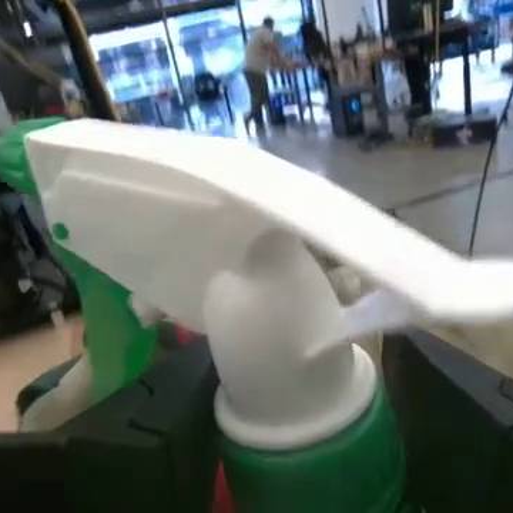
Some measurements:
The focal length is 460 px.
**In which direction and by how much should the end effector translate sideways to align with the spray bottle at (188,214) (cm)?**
2.2 cm to the left

